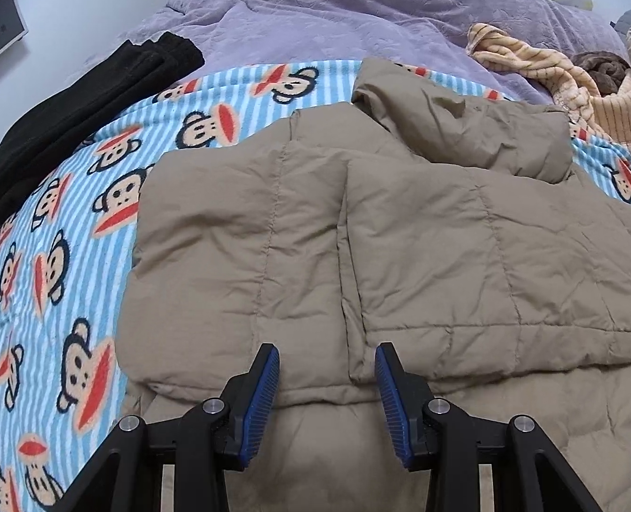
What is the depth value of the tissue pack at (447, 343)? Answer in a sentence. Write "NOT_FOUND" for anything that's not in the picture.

NOT_FOUND

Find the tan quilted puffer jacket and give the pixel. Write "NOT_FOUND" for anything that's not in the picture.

(371, 247)

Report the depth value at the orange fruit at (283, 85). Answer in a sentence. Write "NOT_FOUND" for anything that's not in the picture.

NOT_FOUND

